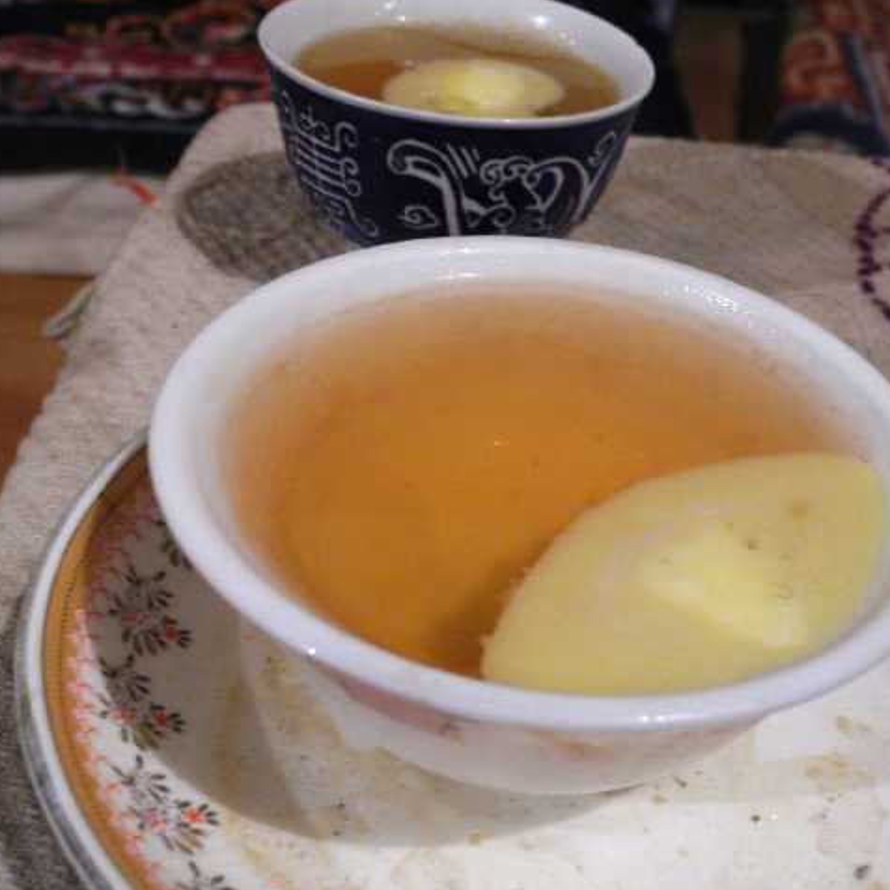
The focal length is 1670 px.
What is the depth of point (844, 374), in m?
0.283
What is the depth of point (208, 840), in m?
0.243
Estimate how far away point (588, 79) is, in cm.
39.9
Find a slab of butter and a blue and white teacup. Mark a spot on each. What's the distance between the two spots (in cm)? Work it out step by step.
Slab of butter: pixel (695, 577), depth ≈ 25.2 cm
Blue and white teacup: pixel (446, 152), depth ≈ 34.0 cm
Difference in the image plane ≈ 8.9 cm
Depth difference = 34.0 − 25.2 = 8.8 cm
Straight-line distance = √(difference in the image plane² + depth difference²) = √(8.9² + 8.8²) = 12.5 cm
